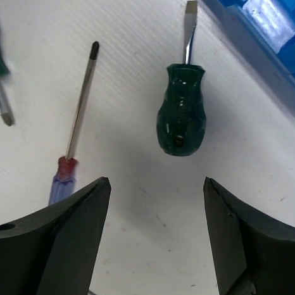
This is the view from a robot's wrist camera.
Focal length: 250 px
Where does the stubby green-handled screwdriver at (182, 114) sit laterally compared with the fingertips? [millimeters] Roughly 16 millimeters right.
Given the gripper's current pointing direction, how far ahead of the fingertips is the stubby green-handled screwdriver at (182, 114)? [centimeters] 3.8 centimeters ahead.
